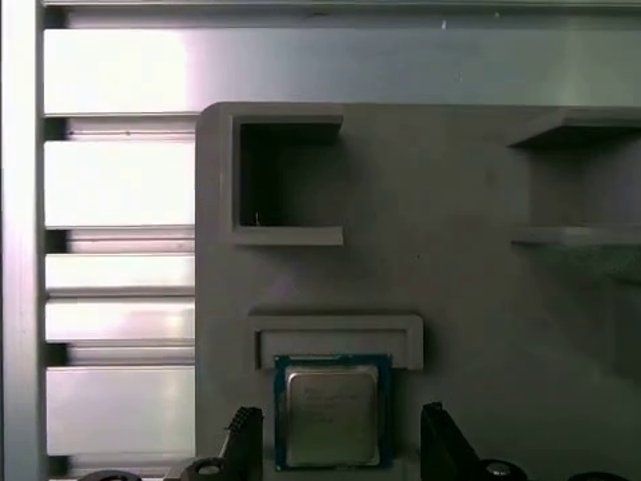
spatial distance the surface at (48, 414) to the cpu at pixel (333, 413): 101 millimeters
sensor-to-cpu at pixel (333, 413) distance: 170 millimeters
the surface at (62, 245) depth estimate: 188 millimeters
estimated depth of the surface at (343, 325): 172 millimeters
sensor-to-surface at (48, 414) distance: 186 millimeters
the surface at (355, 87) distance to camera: 186 millimeters
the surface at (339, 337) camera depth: 173 millimeters
